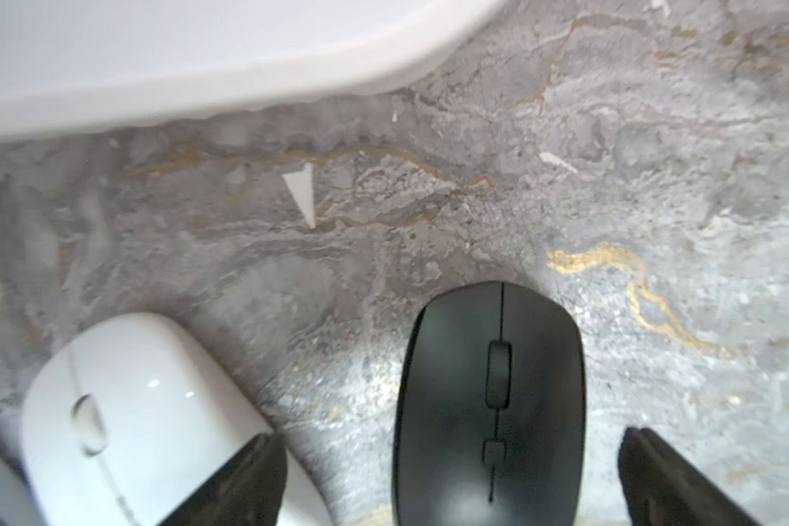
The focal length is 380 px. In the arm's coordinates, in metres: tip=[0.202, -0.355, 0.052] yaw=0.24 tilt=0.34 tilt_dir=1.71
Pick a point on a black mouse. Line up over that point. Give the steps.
Black mouse: pixel (491, 409)
Going straight down, the gripper lands at: (450, 401)
Offset right in the picture ≈ 0.012 m
Offset up in the picture ≈ -0.003 m
Picture right, in the arm's axes = (cos(yaw), sin(yaw)) = (cos(0.24), sin(0.24)) = (0.971, 0.238)
Picture up, in the arm's axes = (-sin(yaw), cos(yaw)) = (-0.238, 0.971)
Move = offset right * picture right + offset up * picture up = 0.012 * (0.971, 0.238) + (-0.003) * (-0.238, 0.971) = (0.012, 0.000) m
Goal = tip + move = (0.202, -0.355) + (0.012, 0.000) = (0.214, -0.355) m
Distance to move = sqrt(0.012^2 + 0.000^2) = 0.012 m
Lined up to begin with (within 0.02 m)? 0.012 < 0.02, so yes
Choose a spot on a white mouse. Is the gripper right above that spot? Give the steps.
White mouse: pixel (139, 421)
Going straight down, the gripper lands at: (450, 401)
Offset right in the picture ≈ -0.093 m
Offset up in the picture ≈ -0.007 m
Picture right, in the arm's axes = (cos(yaw), sin(yaw)) = (cos(0.24), sin(0.24)) = (0.971, 0.238)
Picture up, in the arm's axes = (-sin(yaw), cos(yaw)) = (-0.238, 0.971)
Move = offset right * picture right + offset up * picture up = -0.093 * (0.971, 0.238) + (-0.007) * (-0.238, 0.971) = (-0.089, -0.029) m
Goal = tip + move = (0.202, -0.355) + (-0.089, -0.029) = (0.113, -0.384) m
Distance to move = sqrt((-0.089)^2 + (-0.029)^2) = 0.094 m
Lined up (within 0.02 m)? 0.094 >= 0.02, so no
